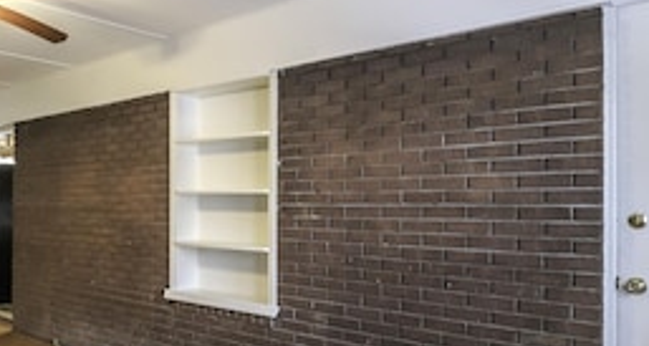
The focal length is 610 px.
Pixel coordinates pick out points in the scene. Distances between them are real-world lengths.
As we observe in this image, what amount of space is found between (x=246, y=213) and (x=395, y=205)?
1.34 m

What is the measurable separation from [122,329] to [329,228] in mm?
2040

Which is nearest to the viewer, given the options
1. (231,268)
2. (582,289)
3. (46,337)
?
(582,289)

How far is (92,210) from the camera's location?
4.81 metres

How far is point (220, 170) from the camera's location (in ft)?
14.2

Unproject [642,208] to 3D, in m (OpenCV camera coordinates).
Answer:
(1.22, 0.17, 2.71)

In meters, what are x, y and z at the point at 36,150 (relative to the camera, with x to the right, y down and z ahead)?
(-2.65, -0.21, 5.33)

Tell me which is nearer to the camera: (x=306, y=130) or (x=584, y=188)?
(x=584, y=188)

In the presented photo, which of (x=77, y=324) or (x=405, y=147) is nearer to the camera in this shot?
(x=405, y=147)

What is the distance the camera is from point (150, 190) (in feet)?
14.4

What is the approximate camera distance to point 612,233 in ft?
8.97

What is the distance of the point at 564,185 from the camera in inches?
110

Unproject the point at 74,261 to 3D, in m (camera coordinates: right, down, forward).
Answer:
(-2.15, 0.75, 4.90)

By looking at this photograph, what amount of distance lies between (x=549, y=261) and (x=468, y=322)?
45 centimetres

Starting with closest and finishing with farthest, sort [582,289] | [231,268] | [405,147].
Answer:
[582,289] → [405,147] → [231,268]

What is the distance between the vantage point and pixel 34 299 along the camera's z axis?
522 centimetres

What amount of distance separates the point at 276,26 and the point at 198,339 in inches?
80.8

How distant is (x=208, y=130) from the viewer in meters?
4.40

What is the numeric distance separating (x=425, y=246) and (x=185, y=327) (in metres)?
1.84

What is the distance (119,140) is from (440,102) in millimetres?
2592

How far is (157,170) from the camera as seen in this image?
4350 mm

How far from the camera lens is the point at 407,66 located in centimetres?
328

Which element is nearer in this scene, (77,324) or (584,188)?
(584,188)
